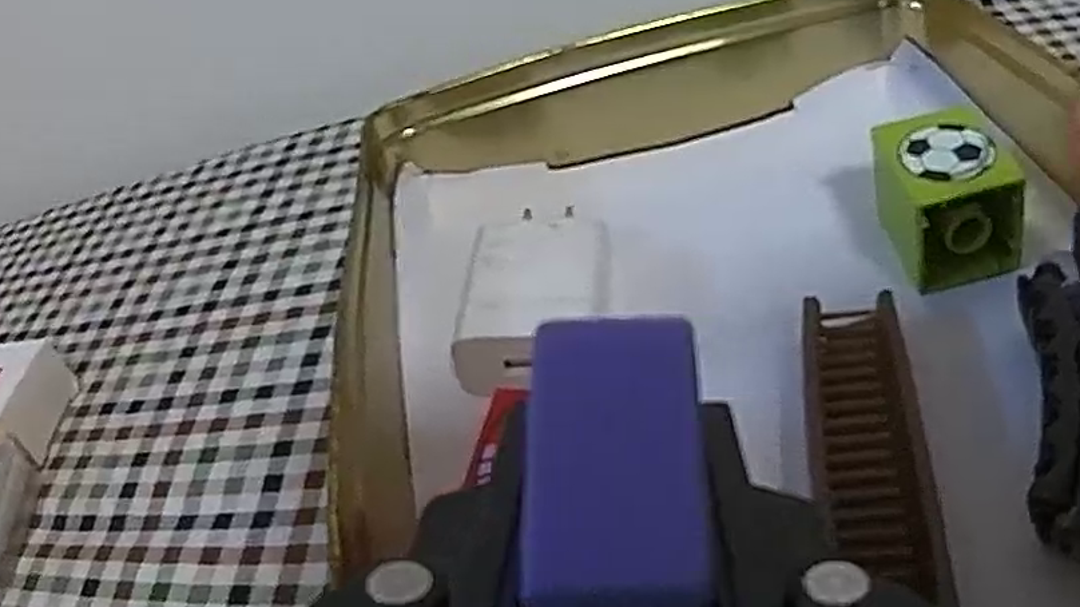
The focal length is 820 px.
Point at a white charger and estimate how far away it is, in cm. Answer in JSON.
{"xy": [532, 270], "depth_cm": 21.1}
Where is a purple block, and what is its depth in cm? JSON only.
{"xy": [614, 469], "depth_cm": 8.3}
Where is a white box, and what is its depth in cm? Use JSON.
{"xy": [12, 385], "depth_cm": 21.7}
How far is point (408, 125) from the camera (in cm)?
26.0
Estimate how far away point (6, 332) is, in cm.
28.9
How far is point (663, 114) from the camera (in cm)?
28.3
